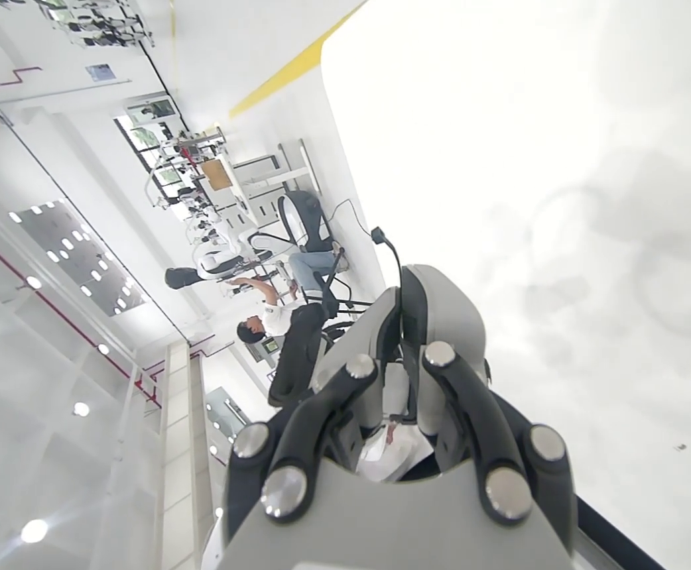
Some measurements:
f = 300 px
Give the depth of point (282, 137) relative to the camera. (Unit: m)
~2.958 metres.
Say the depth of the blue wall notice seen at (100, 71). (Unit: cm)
~528.4 centimetres.
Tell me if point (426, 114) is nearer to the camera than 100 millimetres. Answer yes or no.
No.
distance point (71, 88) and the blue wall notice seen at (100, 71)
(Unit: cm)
~47.7 centimetres.
